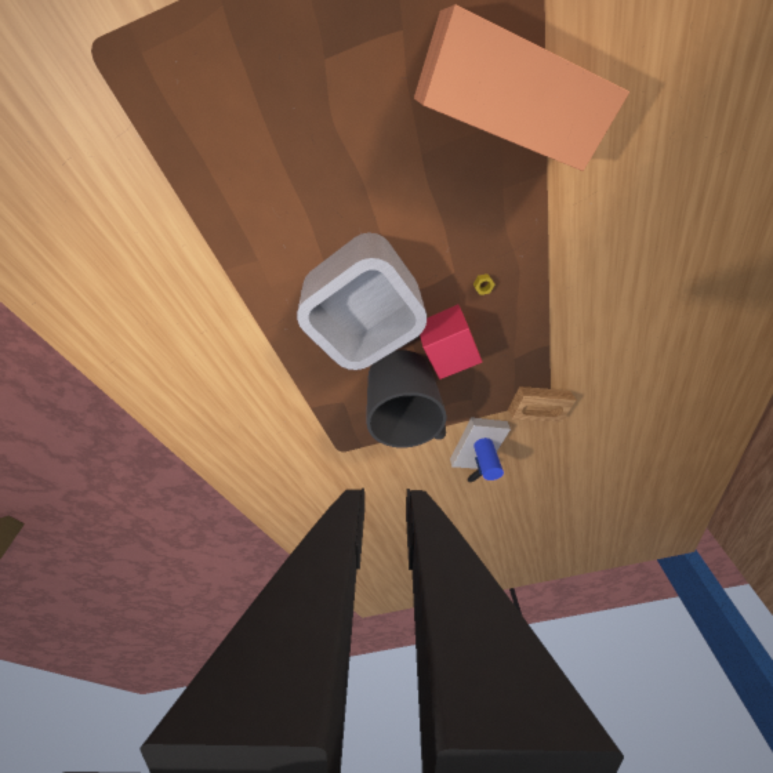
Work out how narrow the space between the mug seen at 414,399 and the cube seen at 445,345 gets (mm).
~7 millimeters
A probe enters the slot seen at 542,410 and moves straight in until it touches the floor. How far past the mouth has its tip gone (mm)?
~10 millimeters
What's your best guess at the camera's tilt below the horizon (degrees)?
~48 deg
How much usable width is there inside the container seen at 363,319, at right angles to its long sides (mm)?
~67 millimeters
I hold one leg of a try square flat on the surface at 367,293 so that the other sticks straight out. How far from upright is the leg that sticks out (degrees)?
~0 deg
